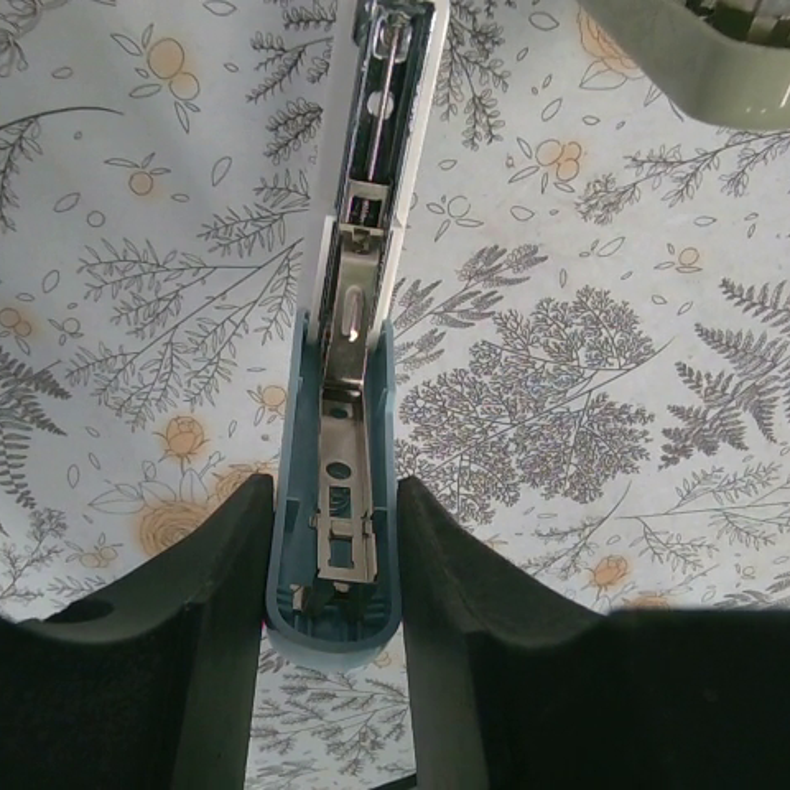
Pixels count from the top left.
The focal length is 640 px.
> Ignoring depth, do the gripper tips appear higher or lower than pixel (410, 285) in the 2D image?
lower
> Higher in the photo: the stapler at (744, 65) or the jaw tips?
the stapler at (744, 65)
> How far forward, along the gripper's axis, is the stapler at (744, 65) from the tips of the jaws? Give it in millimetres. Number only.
43
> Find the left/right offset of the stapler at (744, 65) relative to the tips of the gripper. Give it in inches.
right: 3.1
